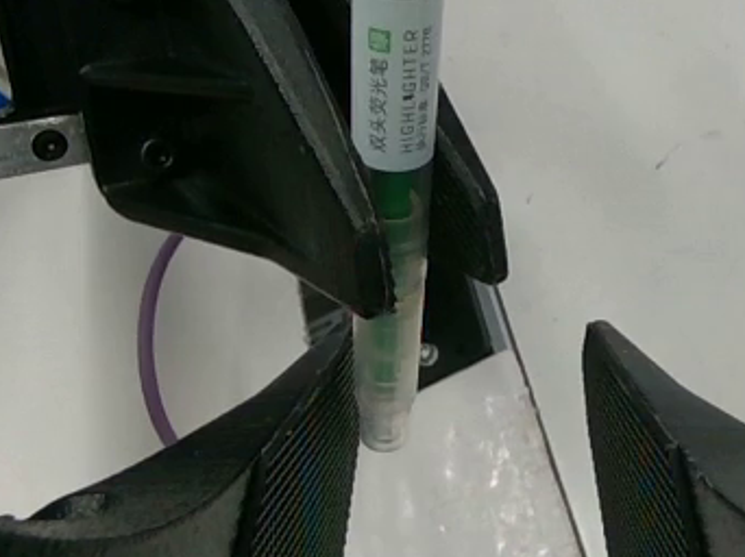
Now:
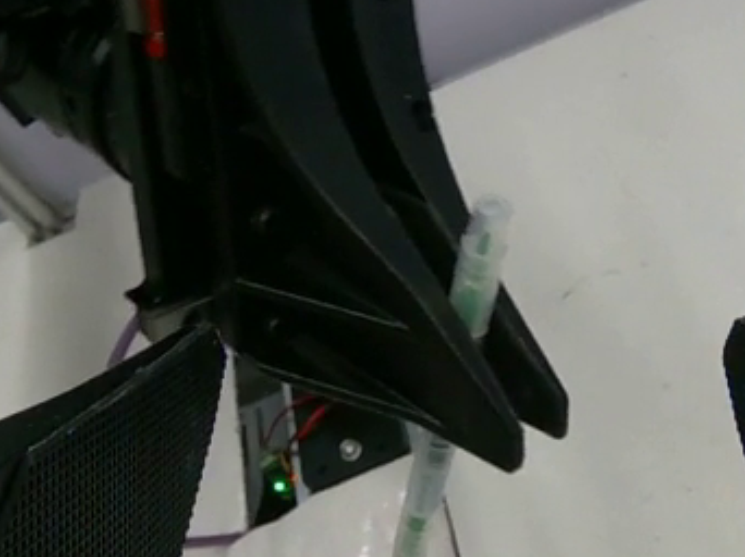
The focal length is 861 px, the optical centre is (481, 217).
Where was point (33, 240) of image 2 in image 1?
hidden
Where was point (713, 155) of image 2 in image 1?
out of view
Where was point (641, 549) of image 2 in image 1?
out of view
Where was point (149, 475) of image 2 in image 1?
on the gripper
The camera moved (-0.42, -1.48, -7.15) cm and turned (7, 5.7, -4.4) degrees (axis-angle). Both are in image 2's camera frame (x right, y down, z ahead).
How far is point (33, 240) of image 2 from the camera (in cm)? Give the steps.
In image 1: hidden, so can't triangulate
Estimated depth ~ 78.6 cm
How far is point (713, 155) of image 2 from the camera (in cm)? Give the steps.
In image 1: out of view, so can't triangulate
Estimated depth ~ 61.7 cm
